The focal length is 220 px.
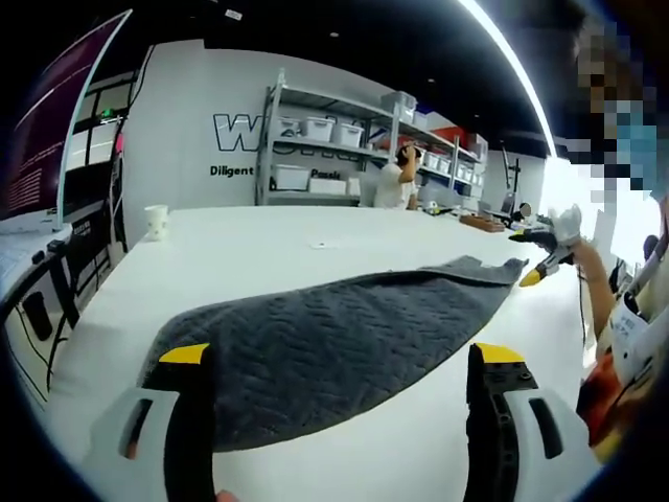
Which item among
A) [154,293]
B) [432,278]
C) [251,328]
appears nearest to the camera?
[251,328]

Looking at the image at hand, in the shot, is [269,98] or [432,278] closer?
[432,278]

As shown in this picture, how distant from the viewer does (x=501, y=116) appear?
2.95m

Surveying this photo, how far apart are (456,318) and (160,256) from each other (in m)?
0.55

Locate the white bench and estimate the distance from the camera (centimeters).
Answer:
(261, 246), 48.7 centimeters

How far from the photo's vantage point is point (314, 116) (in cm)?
255.7

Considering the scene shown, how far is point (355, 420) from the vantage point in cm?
13.7

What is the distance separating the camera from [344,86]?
2578 millimetres

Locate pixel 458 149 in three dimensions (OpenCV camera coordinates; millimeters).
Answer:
(2248, -1905, 3407)

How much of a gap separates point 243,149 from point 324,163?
3.685ft

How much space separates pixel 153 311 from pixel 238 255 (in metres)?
0.23

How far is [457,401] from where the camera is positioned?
149 mm

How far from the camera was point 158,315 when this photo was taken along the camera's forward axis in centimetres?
20.4

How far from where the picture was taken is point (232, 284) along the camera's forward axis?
31.2 centimetres

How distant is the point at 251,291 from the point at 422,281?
0.28 m

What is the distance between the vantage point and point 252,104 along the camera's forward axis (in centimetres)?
210.5

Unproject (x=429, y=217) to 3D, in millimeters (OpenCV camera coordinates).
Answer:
(588, -218, 1347)

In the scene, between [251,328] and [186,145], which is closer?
[251,328]
